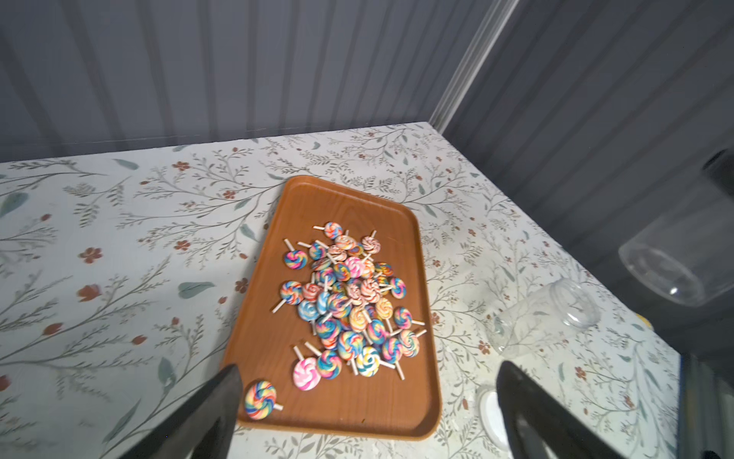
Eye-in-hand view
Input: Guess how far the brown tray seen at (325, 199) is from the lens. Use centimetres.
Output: Looks like 40.2 cm.
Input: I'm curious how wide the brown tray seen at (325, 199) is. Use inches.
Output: 8.9 in wide.
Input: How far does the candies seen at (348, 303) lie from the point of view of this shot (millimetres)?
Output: The candies seen at (348, 303) sits about 291 mm away.
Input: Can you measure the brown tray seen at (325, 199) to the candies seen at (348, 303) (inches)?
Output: Somewhere around 6.7 in.
